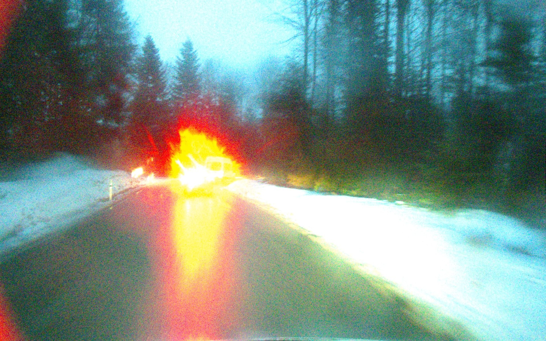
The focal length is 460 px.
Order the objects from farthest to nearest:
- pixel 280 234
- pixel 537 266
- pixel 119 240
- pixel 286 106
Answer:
pixel 286 106
pixel 280 234
pixel 119 240
pixel 537 266

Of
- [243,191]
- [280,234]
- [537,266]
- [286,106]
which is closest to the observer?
[537,266]

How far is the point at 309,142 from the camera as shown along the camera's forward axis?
34.3 m

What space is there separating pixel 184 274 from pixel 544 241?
8.83m

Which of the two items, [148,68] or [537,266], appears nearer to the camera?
[537,266]

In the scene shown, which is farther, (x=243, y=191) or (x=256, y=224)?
(x=243, y=191)

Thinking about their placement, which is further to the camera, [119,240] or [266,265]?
[119,240]

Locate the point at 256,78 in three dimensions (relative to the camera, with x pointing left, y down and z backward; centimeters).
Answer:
(171, -693, -3733)

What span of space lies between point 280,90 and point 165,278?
29.1m

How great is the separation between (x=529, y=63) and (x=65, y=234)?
3147 cm

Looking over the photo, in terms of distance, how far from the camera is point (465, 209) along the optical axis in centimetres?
1312

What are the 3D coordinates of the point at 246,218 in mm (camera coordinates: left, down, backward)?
(906, 1450, -13637)

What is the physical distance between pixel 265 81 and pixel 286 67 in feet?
12.3

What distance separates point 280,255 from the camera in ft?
26.2

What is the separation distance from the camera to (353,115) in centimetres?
2033

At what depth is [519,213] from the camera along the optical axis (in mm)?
13180

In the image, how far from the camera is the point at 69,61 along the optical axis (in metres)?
32.0

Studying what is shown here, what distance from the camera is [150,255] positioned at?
25.9 ft

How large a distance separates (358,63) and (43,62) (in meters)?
20.0

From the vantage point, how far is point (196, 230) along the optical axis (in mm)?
11478

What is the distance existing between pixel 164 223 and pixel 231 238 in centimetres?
333

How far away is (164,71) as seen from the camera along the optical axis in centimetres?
7868

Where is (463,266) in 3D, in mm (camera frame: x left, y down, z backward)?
(-2708, 1377, -6672)
